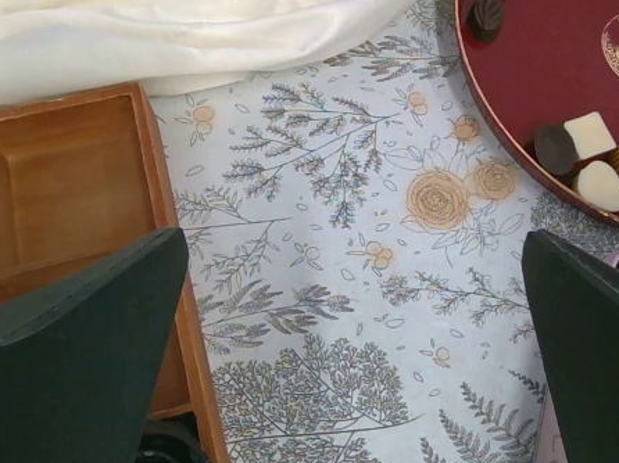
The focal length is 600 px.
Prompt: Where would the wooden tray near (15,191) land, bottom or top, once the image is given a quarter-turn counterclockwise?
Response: bottom

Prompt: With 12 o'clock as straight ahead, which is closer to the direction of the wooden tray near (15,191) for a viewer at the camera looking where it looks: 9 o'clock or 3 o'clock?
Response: 9 o'clock

